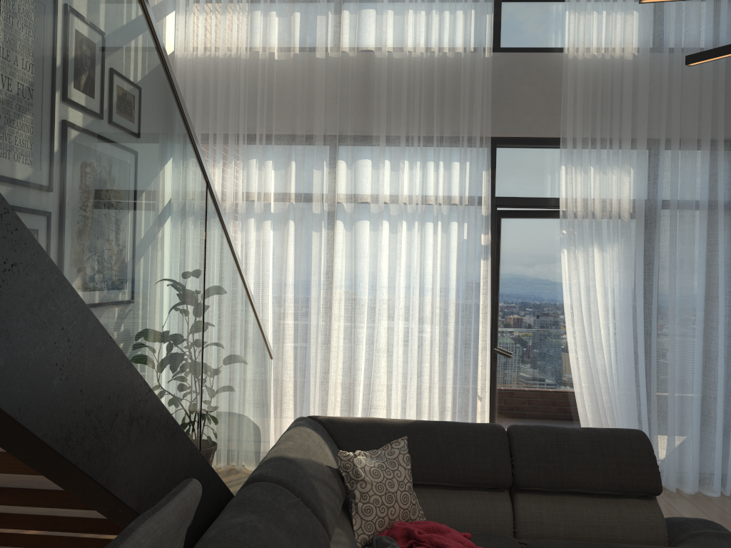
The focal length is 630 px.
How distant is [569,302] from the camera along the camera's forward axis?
14.4 feet

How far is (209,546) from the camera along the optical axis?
161 cm

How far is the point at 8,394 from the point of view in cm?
100

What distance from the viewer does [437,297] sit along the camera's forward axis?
15.2 feet

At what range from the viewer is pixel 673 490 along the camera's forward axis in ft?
14.3

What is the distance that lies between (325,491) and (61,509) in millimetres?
885

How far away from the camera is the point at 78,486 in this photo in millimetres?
1317

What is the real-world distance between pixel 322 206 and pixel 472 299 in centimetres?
128

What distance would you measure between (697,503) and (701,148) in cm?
240

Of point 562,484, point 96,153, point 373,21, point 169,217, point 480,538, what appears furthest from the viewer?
point 373,21

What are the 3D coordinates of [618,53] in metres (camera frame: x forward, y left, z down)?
(4.38, -1.75, -1.52)

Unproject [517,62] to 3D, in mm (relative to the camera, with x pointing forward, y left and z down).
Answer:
(4603, -1103, -1539)

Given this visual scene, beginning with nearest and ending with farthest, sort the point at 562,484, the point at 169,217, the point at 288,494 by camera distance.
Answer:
the point at 169,217
the point at 288,494
the point at 562,484

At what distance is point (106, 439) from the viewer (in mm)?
1324

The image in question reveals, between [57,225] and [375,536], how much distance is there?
1789 mm

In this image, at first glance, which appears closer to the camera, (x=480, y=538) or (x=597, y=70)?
(x=480, y=538)

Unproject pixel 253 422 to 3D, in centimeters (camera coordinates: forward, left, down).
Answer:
(276, 49, 65)

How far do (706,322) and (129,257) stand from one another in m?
4.14

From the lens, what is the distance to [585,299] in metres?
4.32

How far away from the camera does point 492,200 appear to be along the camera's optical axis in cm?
468

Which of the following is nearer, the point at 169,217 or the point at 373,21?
the point at 169,217

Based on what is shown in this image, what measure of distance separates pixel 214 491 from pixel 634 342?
10.8ft
